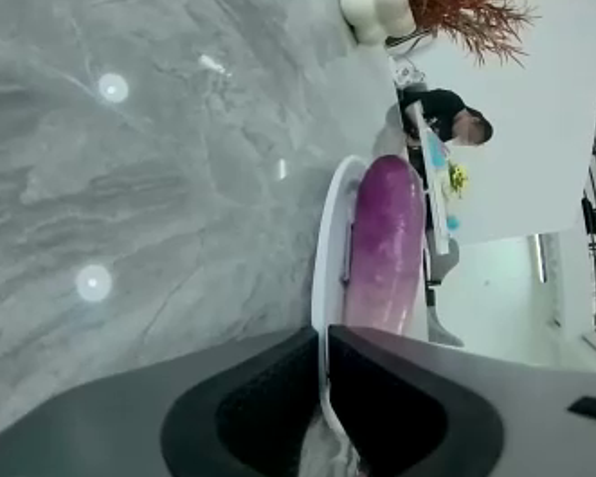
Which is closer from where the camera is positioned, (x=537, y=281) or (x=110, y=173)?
(x=110, y=173)

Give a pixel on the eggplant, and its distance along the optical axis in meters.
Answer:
[386, 251], 0.150 meters

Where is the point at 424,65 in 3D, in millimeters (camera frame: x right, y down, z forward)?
(1510, -2050, 2650)

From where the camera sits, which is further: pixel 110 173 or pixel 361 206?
pixel 361 206

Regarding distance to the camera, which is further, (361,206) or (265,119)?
(361,206)

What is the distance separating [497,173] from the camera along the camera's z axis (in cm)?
242.1

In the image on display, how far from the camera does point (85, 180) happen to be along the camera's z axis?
59 mm

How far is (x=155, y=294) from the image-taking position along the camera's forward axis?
74 millimetres

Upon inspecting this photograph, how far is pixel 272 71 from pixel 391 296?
0.461 feet

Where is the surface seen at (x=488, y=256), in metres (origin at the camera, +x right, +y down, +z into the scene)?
(3.415, 0.423, 4.295)

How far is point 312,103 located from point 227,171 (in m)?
0.101

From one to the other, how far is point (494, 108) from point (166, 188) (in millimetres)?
3428

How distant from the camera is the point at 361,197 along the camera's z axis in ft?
0.554

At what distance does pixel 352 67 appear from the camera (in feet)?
0.857

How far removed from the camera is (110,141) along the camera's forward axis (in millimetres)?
64

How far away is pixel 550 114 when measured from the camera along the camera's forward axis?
202.6 centimetres

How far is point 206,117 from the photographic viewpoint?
93 millimetres

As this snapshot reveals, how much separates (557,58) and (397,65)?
193.8 centimetres
